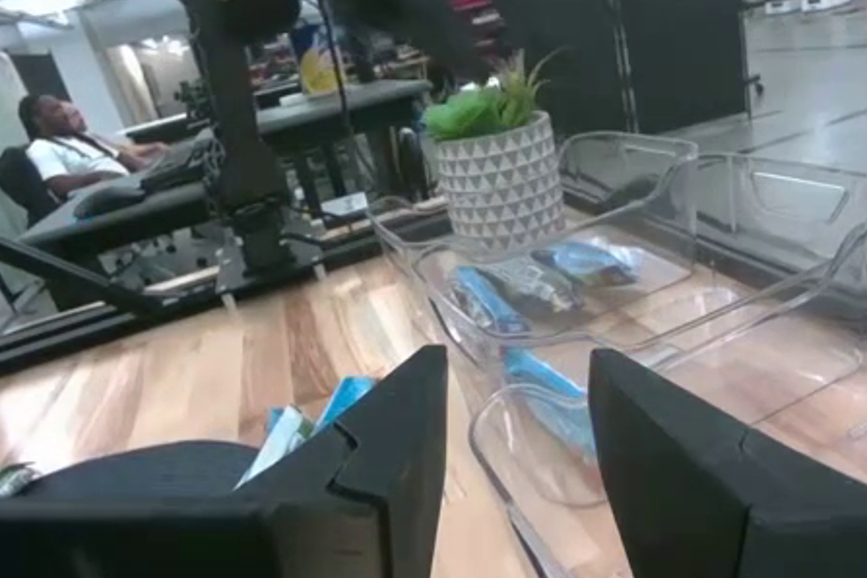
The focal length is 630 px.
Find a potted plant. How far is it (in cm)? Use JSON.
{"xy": [489, 128], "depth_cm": 66.1}
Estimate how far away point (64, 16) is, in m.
4.012
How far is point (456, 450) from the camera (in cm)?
38.9
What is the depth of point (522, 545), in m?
0.309
